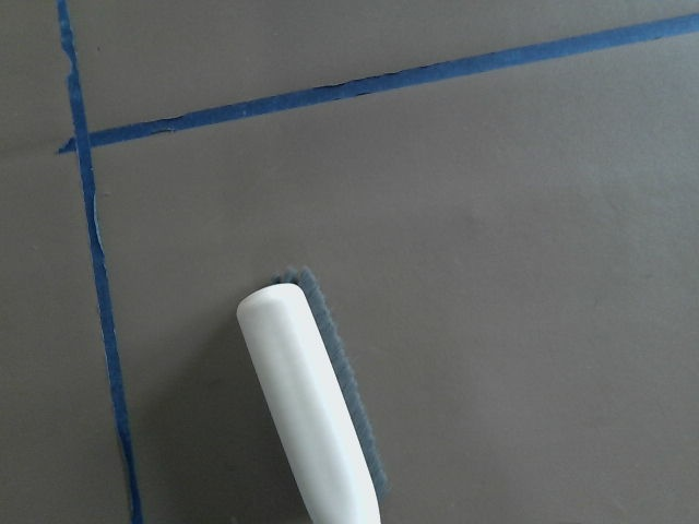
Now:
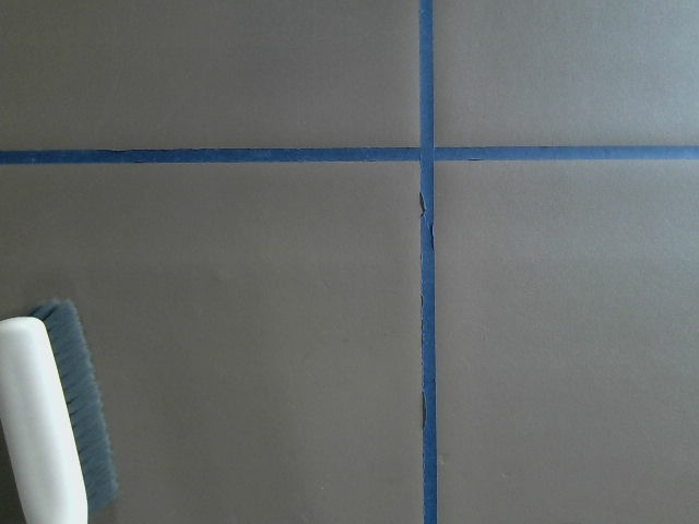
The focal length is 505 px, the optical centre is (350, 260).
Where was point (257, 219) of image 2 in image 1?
[514, 139]
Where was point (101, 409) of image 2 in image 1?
[356, 389]
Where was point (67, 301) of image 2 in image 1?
[304, 268]
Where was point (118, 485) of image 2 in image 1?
[386, 476]
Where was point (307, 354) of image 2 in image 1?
[600, 298]
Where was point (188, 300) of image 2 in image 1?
[441, 250]
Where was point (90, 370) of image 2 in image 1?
[338, 345]
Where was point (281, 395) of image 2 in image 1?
[572, 354]
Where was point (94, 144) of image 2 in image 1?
[308, 82]
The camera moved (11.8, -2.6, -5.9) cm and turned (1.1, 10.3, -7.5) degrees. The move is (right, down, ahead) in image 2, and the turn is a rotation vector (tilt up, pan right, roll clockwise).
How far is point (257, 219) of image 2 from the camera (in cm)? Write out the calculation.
Match in image 1: (514, 139)
Lens distortion: small
Without the rotation = (514, 139) rotated by (-1.1, -10.3, 7.5) degrees = (431, 170)
Parallax in x = 431 - 257 = 174 px
Pixels from centre = 431 - 350 = 81 px
Depth = (focal length * move right - pixels from centre * move ahead) / parallax = (505 * 11.8 - 81 * (-5.9)) / 174 = (5959 - (-477.9)) / 174 = 6436.9 / 174 = 37.0 cm
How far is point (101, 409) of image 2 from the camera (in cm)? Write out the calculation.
Match in image 1: (356, 389)
Lens distortion: small
Without the rotation = (356, 389) rotated by (-1.1, -10.3, 7.5) degrees = (246, 395)
Parallax in x = 246 - 101 = 145 px
Pixels from centre = 246 - 350 = -104 px
Depth = (focal length * move right - pixels from centre * move ahead) / parallax = (505 * 11.8 - (-104) * (-5.9)) / 145 = (5959 - 613.6) / 145 = 5345.4 / 145 = 36.9 cm
